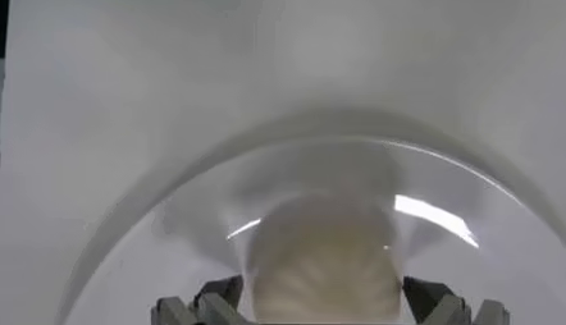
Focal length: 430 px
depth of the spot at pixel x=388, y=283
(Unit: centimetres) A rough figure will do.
I'd estimate 23cm.
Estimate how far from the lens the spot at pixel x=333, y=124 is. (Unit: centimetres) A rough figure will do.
Maybe 26cm.
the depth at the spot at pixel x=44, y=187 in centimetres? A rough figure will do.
Around 25cm.
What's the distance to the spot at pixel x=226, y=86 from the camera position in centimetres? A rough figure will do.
26cm or so.
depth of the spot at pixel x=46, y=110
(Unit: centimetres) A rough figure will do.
I'd say 25cm.
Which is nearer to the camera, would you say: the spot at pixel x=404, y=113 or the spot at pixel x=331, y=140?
I'd say the spot at pixel x=331, y=140.
